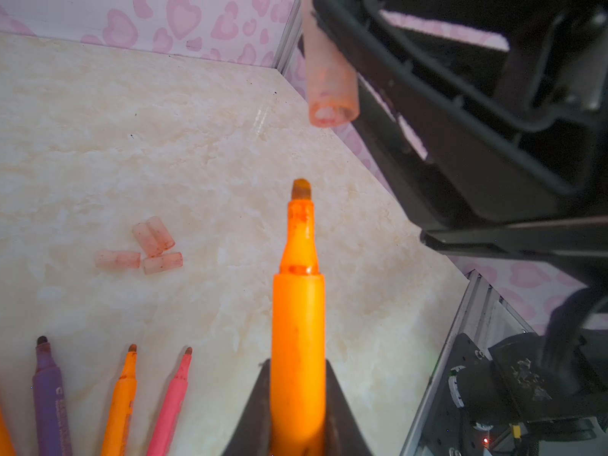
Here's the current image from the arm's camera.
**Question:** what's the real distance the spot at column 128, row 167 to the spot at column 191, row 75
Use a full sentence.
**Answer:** Between the spot at column 128, row 167 and the spot at column 191, row 75, the distance is 11.3 inches.

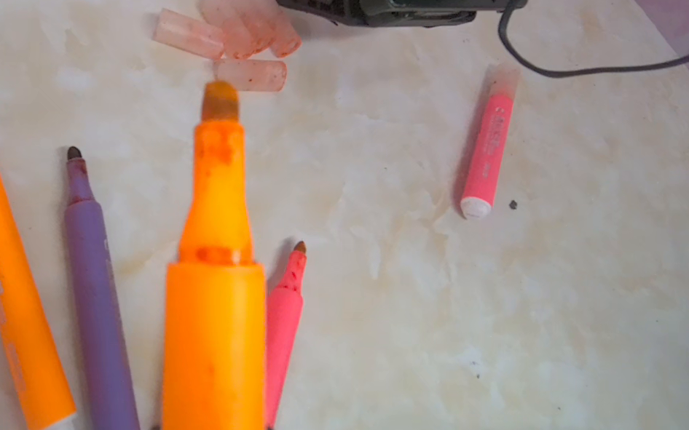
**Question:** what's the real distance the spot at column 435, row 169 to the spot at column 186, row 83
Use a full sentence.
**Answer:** Between the spot at column 435, row 169 and the spot at column 186, row 83, the distance is 6.2 inches.

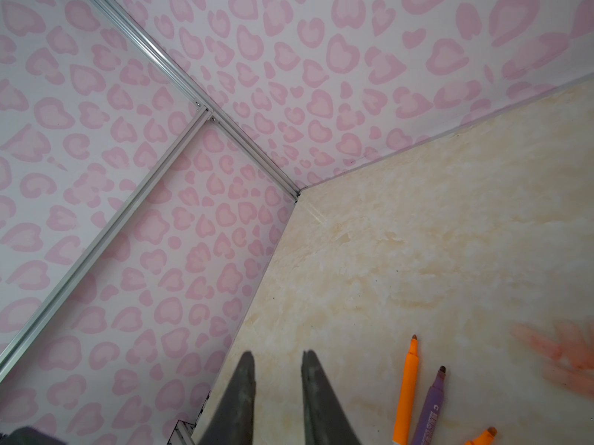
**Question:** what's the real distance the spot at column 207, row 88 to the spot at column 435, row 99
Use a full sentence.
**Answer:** Between the spot at column 207, row 88 and the spot at column 435, row 99, the distance is 23.6 inches.

